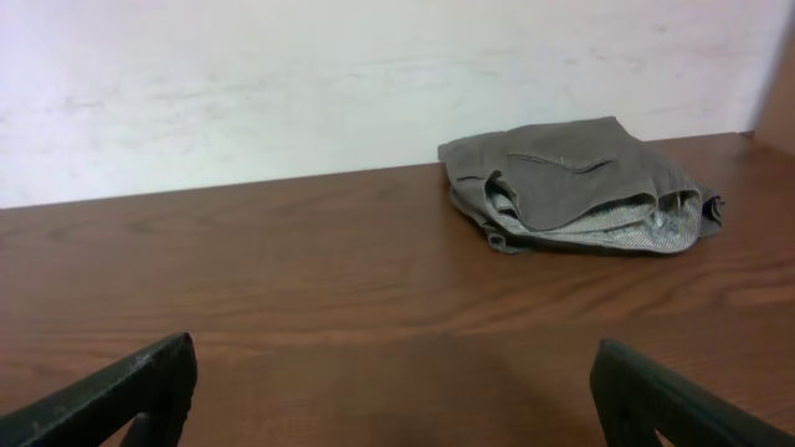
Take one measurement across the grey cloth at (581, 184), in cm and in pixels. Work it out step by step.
Real size ≈ 23.8 cm
Edge pixels: (451, 183), (698, 185)
Size in the image = √((698 − 451)² + (185 − 183)²) = 247 px
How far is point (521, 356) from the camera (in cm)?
29.4
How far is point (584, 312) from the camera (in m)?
0.326
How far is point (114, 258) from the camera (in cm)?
47.0
